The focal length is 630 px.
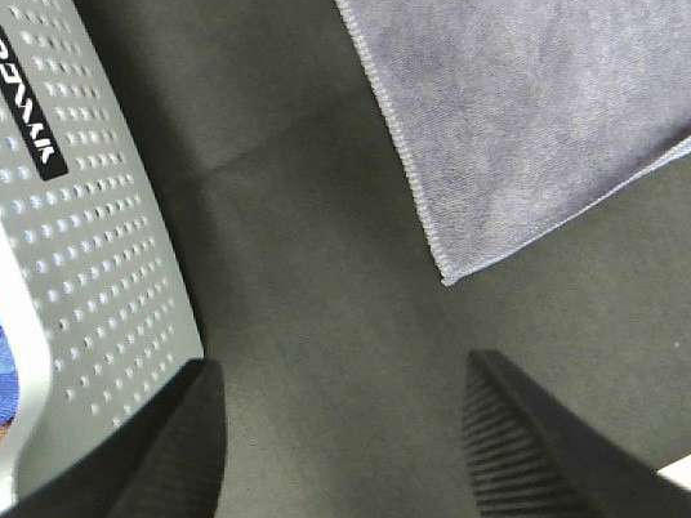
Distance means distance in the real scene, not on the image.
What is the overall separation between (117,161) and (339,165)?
0.11 m

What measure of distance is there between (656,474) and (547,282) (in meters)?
0.26

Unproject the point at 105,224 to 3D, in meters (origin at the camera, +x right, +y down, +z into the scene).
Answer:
(-0.099, -0.014, 0.261)

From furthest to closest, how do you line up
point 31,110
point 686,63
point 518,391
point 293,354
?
point 293,354 > point 686,63 > point 31,110 > point 518,391

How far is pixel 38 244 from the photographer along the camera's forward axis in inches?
8.10

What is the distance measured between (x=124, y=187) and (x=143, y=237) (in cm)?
2.5

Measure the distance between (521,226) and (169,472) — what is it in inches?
10.51

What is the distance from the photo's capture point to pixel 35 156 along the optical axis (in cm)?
22.2

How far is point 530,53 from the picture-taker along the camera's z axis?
0.31m

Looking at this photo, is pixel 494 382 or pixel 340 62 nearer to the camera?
pixel 494 382

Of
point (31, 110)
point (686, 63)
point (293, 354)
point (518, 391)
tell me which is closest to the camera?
point (518, 391)

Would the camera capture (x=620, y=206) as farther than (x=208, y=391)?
Yes

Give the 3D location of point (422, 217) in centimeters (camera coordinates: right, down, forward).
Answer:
(4.0, -2.2, 32.8)

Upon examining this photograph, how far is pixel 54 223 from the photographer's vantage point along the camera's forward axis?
221 mm

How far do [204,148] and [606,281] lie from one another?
21.9 cm

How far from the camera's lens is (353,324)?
1.135 ft

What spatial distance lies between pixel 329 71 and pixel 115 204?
0.404 ft

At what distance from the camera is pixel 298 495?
1.218 ft

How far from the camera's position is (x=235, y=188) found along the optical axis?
0.34 metres

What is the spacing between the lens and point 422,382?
0.35m

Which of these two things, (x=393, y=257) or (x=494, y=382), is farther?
(x=393, y=257)

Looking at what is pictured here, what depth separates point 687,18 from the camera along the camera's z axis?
0.972 ft

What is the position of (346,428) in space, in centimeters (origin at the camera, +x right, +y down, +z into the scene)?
(0.0, 9.4, 36.0)
